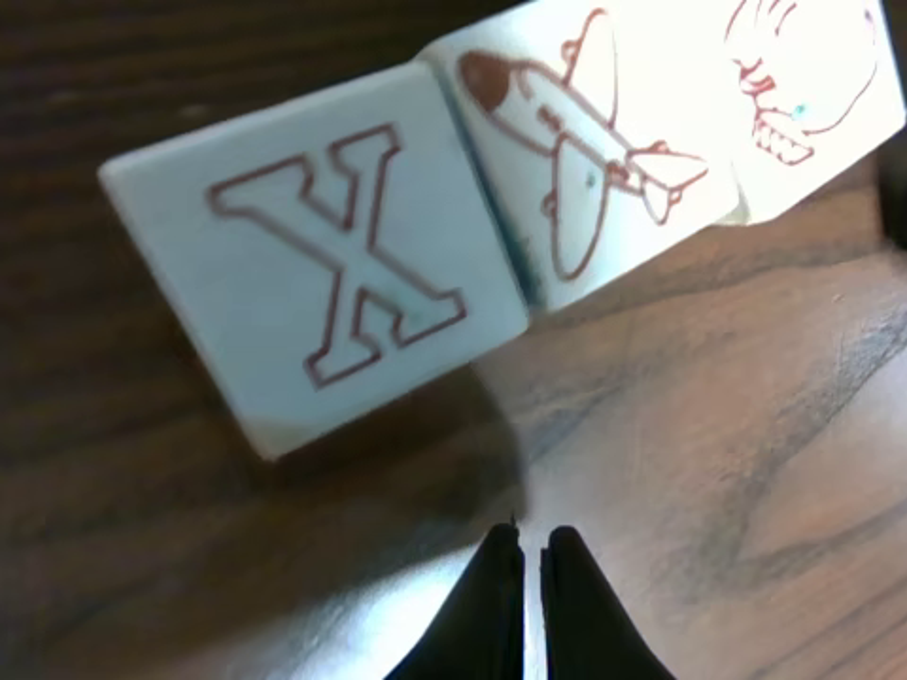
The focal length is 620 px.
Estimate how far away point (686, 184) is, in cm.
7.2
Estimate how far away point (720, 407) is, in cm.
11.8
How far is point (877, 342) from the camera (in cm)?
13.3
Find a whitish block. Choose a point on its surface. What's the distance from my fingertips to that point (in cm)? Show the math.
Where the fingertips would meet: pixel (527, 558), depth ≈ 9.5 cm
Whitish block: pixel (305, 210), depth ≈ 5.4 cm
Ahead = object depth - fingertip depth = 5.4 - 9.5 = -4.1 cm
Right of the fingertips ≈ -1.9 cm
Down from the fingertips ≈ -4.5 cm
Distance = sqrt(ahead^2 + right^2 + down^2) = sqrt((-4.1)^2 + (-1.9)^2 + (-4.5)^2) = 6.4 cm
